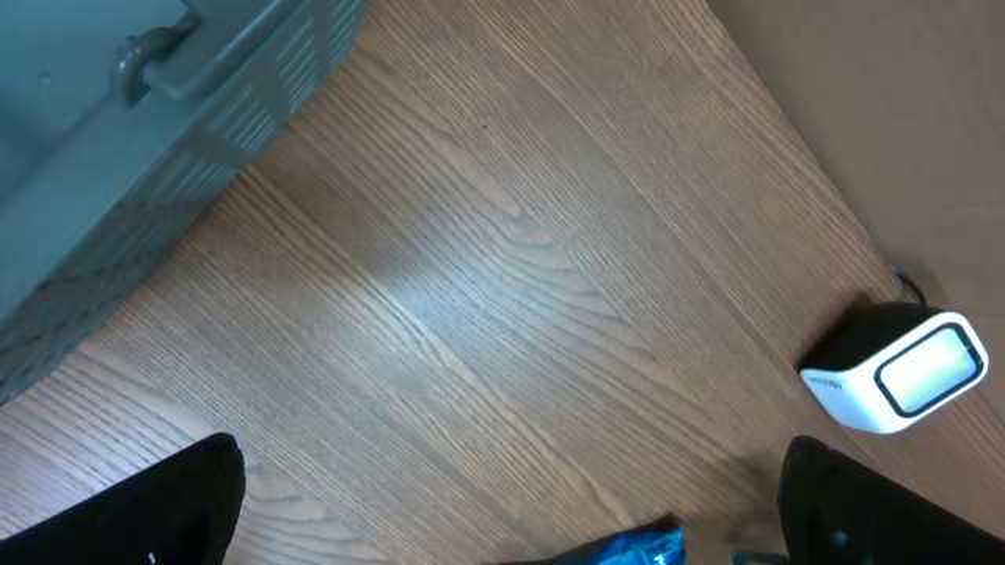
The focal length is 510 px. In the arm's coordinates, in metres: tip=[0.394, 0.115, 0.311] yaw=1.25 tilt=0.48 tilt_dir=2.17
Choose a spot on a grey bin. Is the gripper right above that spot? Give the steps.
Grey bin: pixel (137, 124)
Where the gripper would land: (382, 293)
Gap right in the image ~ -0.091 m
Gap up in the image ~ 0.077 m
Image right, in the arm's axes = (cos(yaw), sin(yaw)) = (cos(1.25), sin(1.25)) = (0.315, 0.949)
Image up, in the arm's axes = (-sin(yaw), cos(yaw)) = (-0.949, 0.315)
Move = gap right * image right + gap up * image up = -0.091 * (0.315, 0.949) + 0.077 * (-0.949, 0.315) = (-0.102, -0.062) m
Goal = tip + move = (0.394, 0.115) + (-0.102, -0.062) = (0.292, 0.053) m
Length of the move = sqrt((-0.102)**2 + (-0.062)**2) = 0.119 m
Lined up (within 0.02 m)? 0.119 >= 0.02, so no
